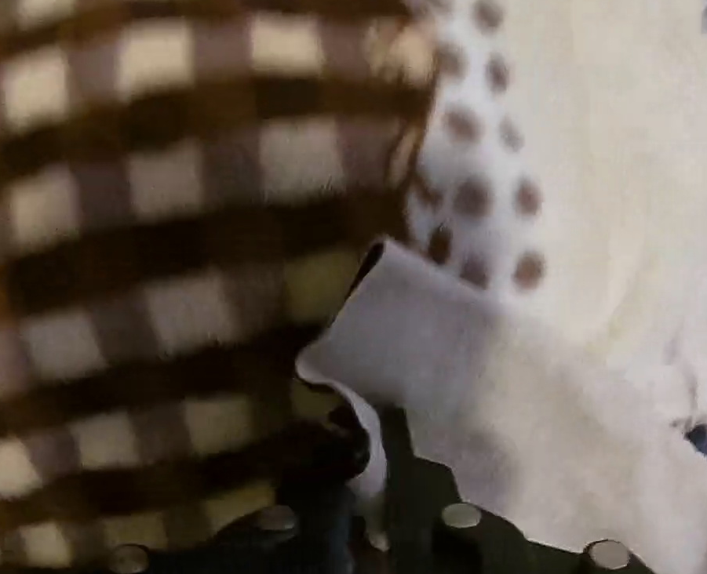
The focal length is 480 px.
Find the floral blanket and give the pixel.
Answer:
(633,78)

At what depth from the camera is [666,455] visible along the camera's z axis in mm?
159

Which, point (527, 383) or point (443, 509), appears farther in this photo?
point (527, 383)

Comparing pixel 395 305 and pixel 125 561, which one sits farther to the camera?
pixel 395 305

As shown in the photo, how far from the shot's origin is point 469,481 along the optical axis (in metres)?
0.125

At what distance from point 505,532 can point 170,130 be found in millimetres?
104

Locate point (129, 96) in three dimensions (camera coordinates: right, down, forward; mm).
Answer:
(-49, -42, 91)

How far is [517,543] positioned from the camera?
0.232 ft

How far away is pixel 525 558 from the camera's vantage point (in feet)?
0.219

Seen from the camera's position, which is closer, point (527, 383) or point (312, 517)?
point (312, 517)

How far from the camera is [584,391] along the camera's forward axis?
142mm

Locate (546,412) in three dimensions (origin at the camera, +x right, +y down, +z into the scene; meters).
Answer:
(0.059, 0.038, 0.135)

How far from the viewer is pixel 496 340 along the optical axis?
0.127m

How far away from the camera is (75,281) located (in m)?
0.094

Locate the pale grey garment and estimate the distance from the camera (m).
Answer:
[514, 406], 0.130 m

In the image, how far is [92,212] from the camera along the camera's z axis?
0.093m

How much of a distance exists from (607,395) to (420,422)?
75 mm

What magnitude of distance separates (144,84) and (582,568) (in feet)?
0.427

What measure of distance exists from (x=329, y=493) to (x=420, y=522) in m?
0.019
